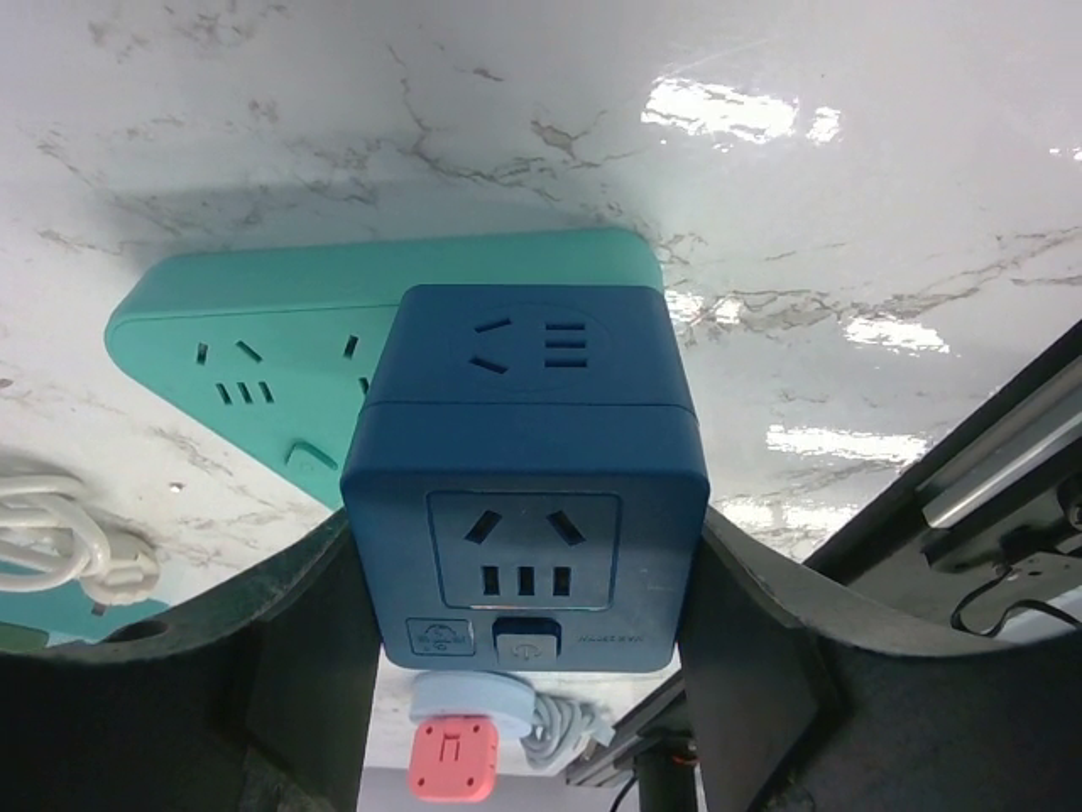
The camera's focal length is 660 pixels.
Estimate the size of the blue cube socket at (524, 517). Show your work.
True size ≈ 7.7 cm
Edge pixels: (524, 286), (524, 669)
Size in the image = 669 - 286 = 383 px
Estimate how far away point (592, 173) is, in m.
0.168
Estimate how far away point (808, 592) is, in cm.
8.6
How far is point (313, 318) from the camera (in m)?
0.164
